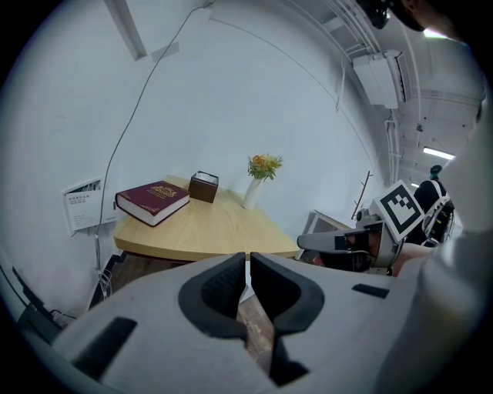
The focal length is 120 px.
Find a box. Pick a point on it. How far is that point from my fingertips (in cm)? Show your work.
Where the fingertips would meet: pixel (254, 250), depth ≈ 11.0 cm
Box: pixel (204, 188), depth ≈ 49.9 cm
Ahead = object depth − fingertip depth = 49.9 − 11.0 = 38.9 cm
Right of the fingertips ≈ -19.5 cm
Down from the fingertips ≈ -9.3 cm
Total distance = √(ahead² + right² + down²) = √(38.9² + (-19.5)² + (-9.3)²) = 44.5 cm
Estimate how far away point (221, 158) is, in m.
0.761
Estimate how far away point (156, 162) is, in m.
0.612
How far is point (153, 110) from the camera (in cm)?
49.3
